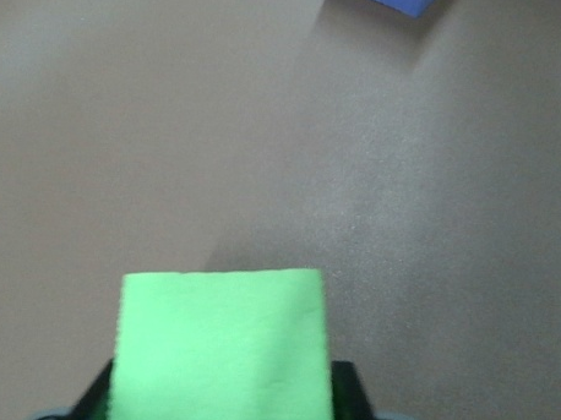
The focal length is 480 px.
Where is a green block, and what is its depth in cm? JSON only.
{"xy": [223, 412], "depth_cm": 12.7}
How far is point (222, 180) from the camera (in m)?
0.230
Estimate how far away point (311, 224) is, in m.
0.214
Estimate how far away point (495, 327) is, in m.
0.186
